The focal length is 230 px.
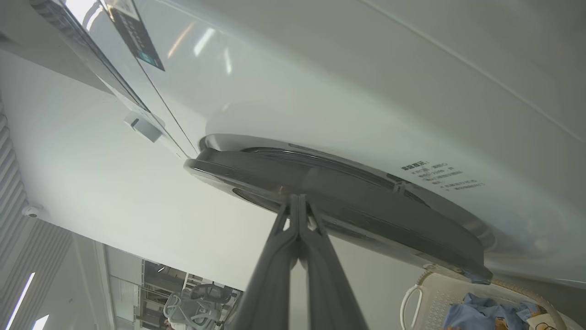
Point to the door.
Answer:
(366, 215)

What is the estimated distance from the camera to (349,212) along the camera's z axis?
0.16 meters
